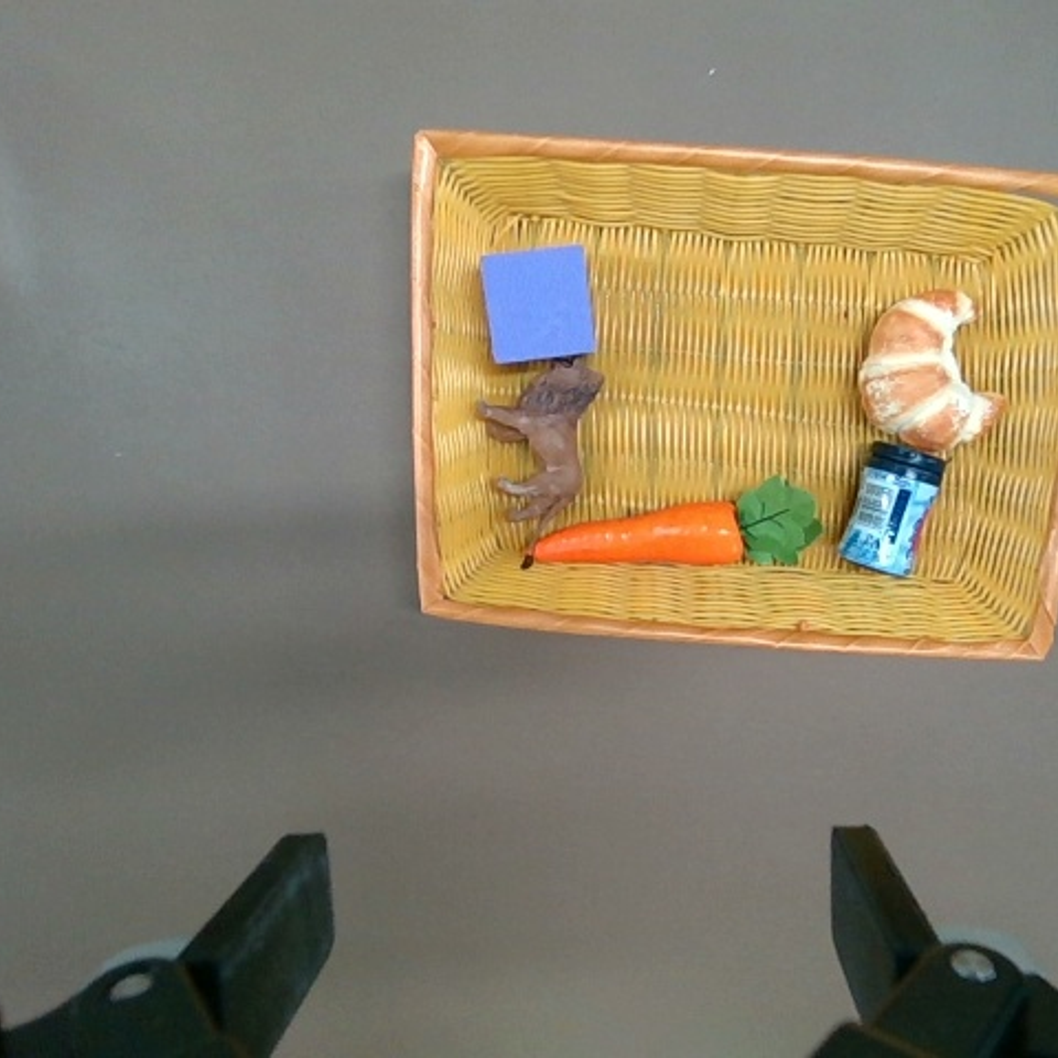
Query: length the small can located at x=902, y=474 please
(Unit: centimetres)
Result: 7.8
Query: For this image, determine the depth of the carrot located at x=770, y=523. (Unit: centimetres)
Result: 54.0
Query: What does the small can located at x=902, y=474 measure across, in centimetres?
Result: 4.1
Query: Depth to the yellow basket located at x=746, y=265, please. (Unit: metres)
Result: 0.544
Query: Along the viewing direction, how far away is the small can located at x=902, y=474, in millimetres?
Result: 526
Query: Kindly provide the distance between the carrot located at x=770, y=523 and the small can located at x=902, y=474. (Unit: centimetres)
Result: 8.6
